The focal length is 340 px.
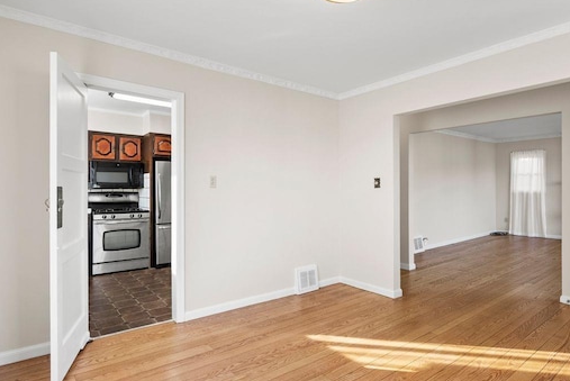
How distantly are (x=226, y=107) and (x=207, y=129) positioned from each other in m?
0.34

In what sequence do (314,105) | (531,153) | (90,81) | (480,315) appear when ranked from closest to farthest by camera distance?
(90,81) < (480,315) < (314,105) < (531,153)

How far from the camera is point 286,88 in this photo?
161 inches

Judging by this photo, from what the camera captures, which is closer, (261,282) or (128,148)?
(261,282)

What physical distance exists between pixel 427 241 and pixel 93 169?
6512mm

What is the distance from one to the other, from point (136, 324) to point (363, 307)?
7.66 feet

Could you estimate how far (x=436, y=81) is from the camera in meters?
3.53

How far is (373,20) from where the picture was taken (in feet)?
8.62

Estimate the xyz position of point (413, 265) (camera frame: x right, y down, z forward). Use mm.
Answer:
(2070, 1219, 5439)

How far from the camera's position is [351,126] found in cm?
449

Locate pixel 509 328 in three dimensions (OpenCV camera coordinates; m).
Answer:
(2.07, 1.28, 3.09)

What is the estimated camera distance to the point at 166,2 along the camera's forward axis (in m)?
2.38

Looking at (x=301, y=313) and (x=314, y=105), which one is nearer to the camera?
(x=301, y=313)

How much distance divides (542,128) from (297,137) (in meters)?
6.48

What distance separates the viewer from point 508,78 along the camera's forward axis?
9.77ft

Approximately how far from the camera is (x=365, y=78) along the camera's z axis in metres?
3.95

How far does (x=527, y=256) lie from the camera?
20.4ft

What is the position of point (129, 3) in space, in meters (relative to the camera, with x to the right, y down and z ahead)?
(-1.09, -1.31, 2.39)

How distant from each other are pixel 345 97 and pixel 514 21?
2141 mm

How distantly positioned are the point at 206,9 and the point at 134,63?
0.96 metres

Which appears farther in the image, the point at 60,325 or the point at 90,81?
the point at 90,81

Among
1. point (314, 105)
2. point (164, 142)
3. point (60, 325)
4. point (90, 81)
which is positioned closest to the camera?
point (60, 325)

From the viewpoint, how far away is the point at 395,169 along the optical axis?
400 cm
